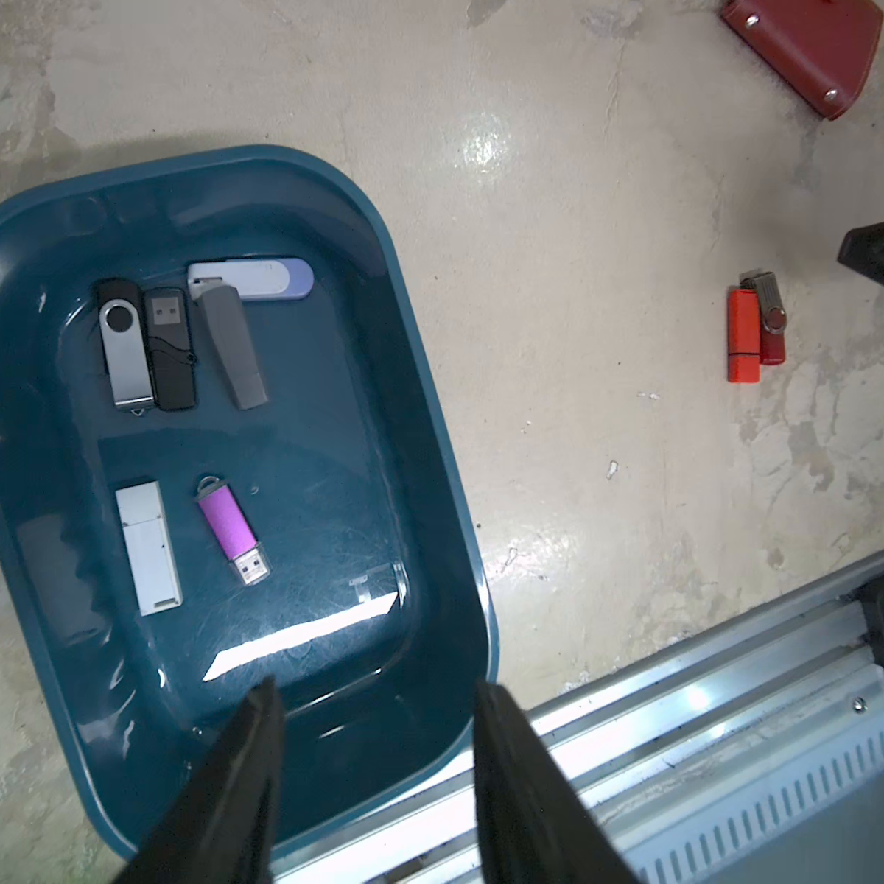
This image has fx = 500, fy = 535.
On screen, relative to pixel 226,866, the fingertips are higher.
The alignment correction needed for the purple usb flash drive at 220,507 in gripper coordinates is 7.8 cm to the left and 4.9 cm down.
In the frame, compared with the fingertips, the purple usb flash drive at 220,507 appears higher.
